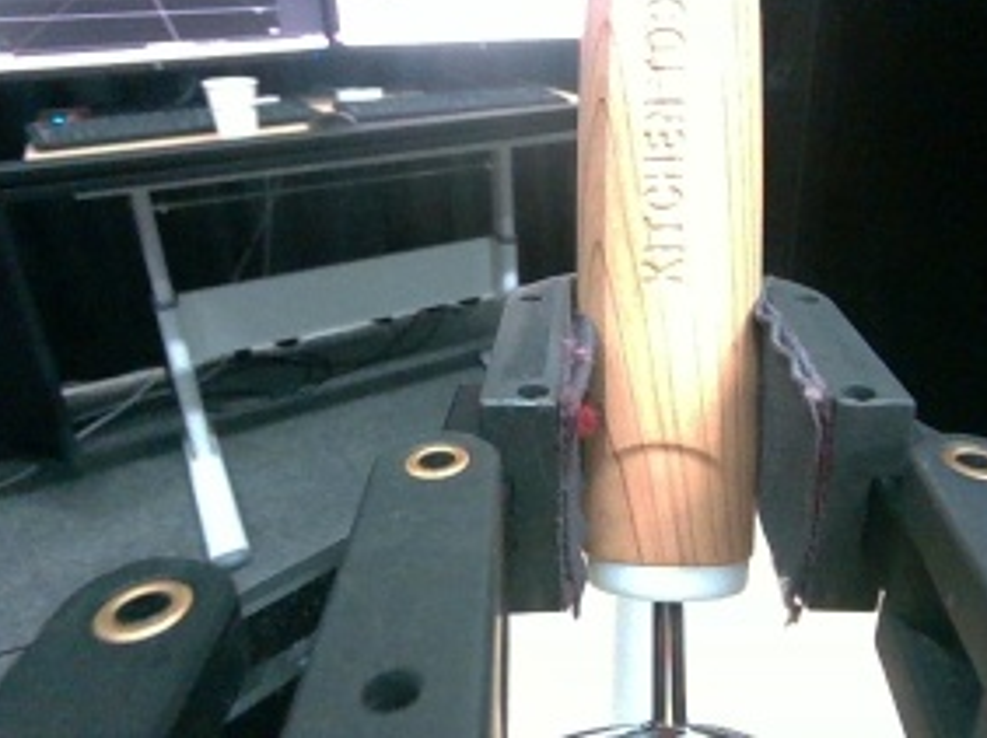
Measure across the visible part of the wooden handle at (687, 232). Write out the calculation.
Real size ≈ 2.4 cm
Opposite edges: (579, 232), (757, 232)
Apparent size = 757 - 579 = 178 px
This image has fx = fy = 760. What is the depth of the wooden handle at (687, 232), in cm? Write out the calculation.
Distance = focal length × real size / apparent size = 760 × 2.4 / 178 = 10.2 cm
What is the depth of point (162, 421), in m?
1.773
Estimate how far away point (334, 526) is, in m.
1.449
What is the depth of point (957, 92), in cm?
124.8
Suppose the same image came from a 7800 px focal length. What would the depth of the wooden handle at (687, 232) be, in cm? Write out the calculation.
Distance = focal length × real size / apparent size = 7800 × 2.4 / 178 = 105.2 cm
